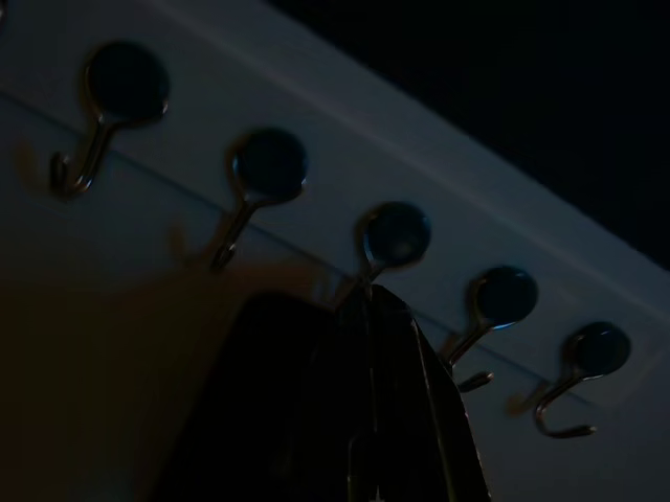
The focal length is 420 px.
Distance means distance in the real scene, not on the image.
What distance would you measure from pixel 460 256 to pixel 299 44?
7.7 cm

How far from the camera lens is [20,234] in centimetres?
11.4

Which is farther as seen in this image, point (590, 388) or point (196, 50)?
point (590, 388)

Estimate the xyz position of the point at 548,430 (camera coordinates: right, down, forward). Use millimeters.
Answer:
(75, 63, 155)

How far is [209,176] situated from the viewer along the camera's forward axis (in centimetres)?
11.7

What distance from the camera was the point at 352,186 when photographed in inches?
4.87

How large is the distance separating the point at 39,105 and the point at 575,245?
0.16 m

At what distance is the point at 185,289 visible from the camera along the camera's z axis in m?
0.12

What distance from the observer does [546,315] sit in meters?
0.14

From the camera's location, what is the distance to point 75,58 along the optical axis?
10.4 cm

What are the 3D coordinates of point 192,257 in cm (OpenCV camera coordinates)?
(-4.2, 0.1, 12.3)

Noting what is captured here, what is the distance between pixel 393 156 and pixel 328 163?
19 mm

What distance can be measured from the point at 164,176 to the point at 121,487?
9.8cm

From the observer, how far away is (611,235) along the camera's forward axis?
149mm

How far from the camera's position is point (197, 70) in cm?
11.1

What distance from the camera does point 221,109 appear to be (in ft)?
0.37

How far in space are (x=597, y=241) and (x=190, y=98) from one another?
0.451 feet

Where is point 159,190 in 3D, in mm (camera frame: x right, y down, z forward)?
(-49, -18, 117)

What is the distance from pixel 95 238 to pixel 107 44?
50 millimetres

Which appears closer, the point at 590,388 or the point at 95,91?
the point at 95,91
